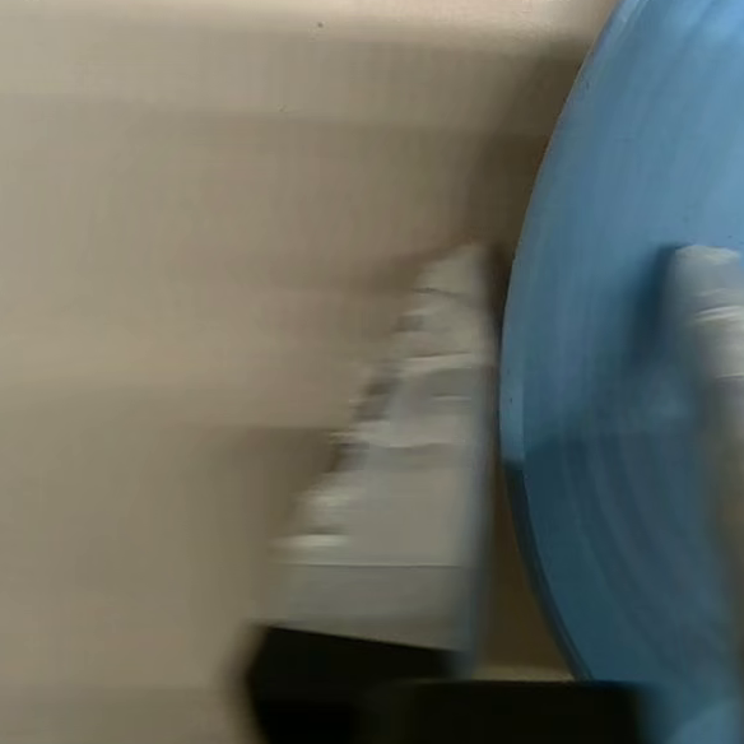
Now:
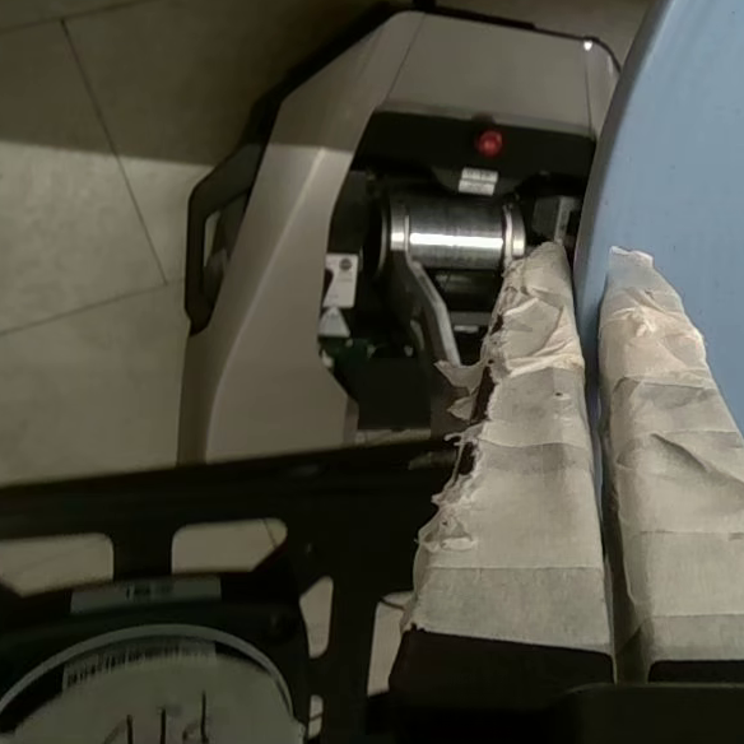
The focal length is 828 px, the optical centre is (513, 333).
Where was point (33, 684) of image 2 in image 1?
out of view
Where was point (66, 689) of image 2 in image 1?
out of view
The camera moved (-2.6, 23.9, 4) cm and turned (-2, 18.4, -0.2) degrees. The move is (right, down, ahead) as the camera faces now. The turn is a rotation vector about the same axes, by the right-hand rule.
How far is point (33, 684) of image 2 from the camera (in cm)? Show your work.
Match in image 1: out of view, so can't triangulate
Depth by eye: about 21.3 cm
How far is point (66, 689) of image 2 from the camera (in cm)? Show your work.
Match in image 1: out of view, so can't triangulate
Depth by eye: about 21.1 cm
